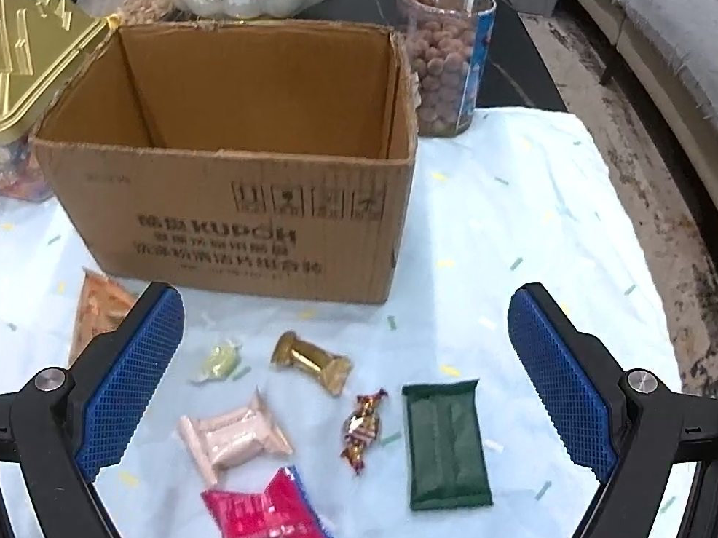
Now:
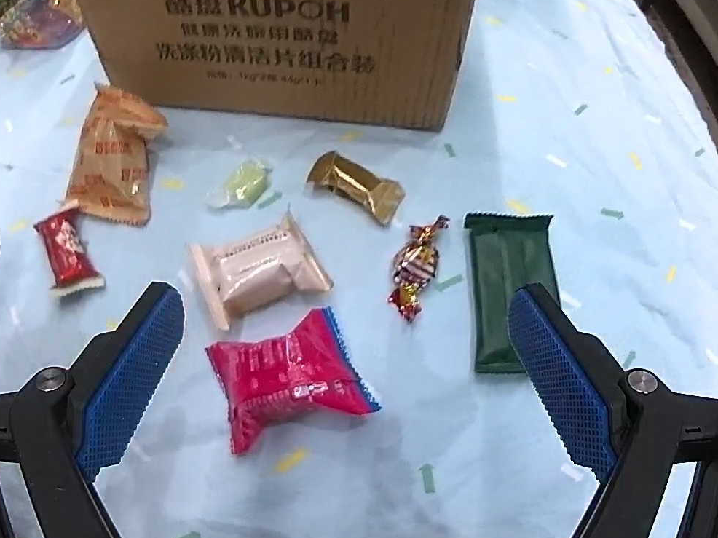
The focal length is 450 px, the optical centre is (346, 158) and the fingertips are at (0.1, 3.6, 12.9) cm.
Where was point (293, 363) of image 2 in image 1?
[267, 513]
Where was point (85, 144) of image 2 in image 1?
[81, 327]
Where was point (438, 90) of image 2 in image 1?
[378, 281]
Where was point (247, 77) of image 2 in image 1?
[215, 270]
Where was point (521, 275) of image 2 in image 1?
[448, 434]
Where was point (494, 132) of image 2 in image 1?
[432, 300]
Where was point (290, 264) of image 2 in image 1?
[261, 437]
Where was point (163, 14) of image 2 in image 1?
[137, 225]
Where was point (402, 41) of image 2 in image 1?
[343, 253]
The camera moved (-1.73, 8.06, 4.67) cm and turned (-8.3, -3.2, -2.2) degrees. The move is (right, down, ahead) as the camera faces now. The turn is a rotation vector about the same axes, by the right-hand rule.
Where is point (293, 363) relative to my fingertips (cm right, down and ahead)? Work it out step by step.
Match in image 1: (267, 513)
Lens distortion: too large to triangulate
Estimated depth ≈ 17.0 cm
Right of the camera ≈ -2.2 cm
Down from the camera ≈ 8.4 cm
Offset = (right, down, depth) - fingertips = (-2.2, 8.4, 17.0) - (0.1, 3.6, 12.9) = (-2.3, 4.8, 4.1) cm
Between the fingers? no
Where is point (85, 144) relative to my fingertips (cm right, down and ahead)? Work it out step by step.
Match in image 1: (81, 327)
Lens distortion: too large to triangulate
Estimated depth ≈ 24.1 cm
Right of the camera ≈ -15.9 cm
Down from the camera ≈ -0.8 cm
Offset = (right, down, depth) - fingertips = (-15.9, -0.8, 24.1) - (0.1, 3.6, 12.9) = (-16.0, -4.4, 11.2) cm
Between the fingers? no
